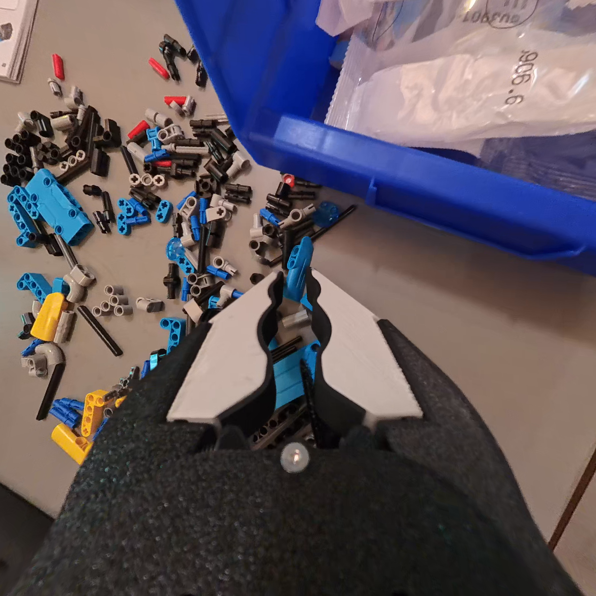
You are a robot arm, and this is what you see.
Which is nearer to the camera, would you say: point x=413, y=355 or point x=96, y=129?

point x=413, y=355

Point x=577, y=527 — depth? In cm, please. No need to be exact.

13

what depth is point x=453, y=139 at
In cm, please. No need to be exact.

10

Need depth of point x=264, y=86 from the camera. In cm, please. No need to be exact.

11

Please tell me the depth of point x=454, y=220 as seen from the camera. In cm, please. No need to be exact.

11

Please report the distance between the lens and point x=5, y=399. In cm, please. No need to be exact.

20

